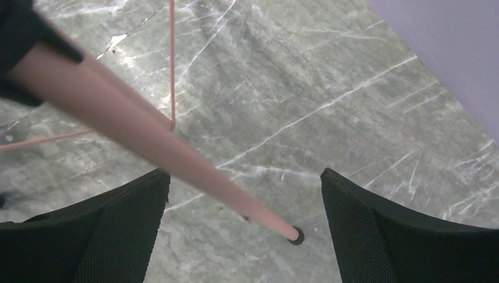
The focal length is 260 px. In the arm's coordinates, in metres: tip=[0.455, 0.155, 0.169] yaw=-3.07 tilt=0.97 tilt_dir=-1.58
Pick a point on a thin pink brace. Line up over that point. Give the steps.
Thin pink brace: pixel (26, 144)
Spot straight below the gripper: (234, 168)
Error right in the picture ≈ -0.234 m
Error up in the picture ≈ 0.029 m
Picture right, in the arm's axes = (cos(yaw), sin(yaw)) = (cos(-3.07), sin(-3.07)) = (-0.997, -0.072)
Picture up, in the arm's axes = (-sin(yaw), cos(yaw)) = (0.072, -0.997)
Move = error right · picture right + error up · picture up = -0.234 · (-0.997, -0.072) + 0.029 · (0.072, -0.997) = (0.235, -0.012) m
Goal = tip + move = (0.455, 0.155) + (0.235, -0.012) = (0.690, 0.143) m
Length of the move = √(0.235² + (-0.012)²) = 0.235 m
Lined up already (within 0.02 m)? 0.235 ≥ 0.02, so no
